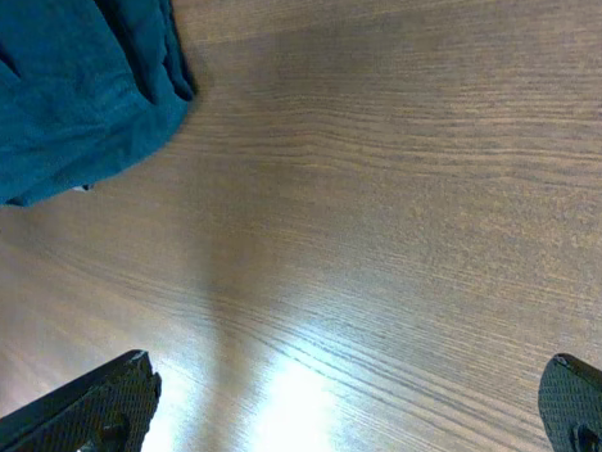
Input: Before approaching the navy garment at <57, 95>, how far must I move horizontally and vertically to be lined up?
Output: left 11.2 inches, then up 0.6 inches
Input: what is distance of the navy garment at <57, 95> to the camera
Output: about 15.8 inches
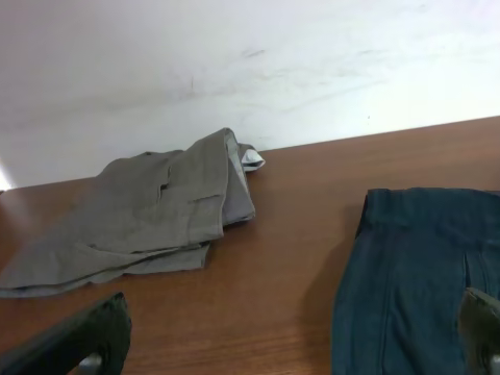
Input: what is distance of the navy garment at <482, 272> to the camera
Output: about 11.8 inches
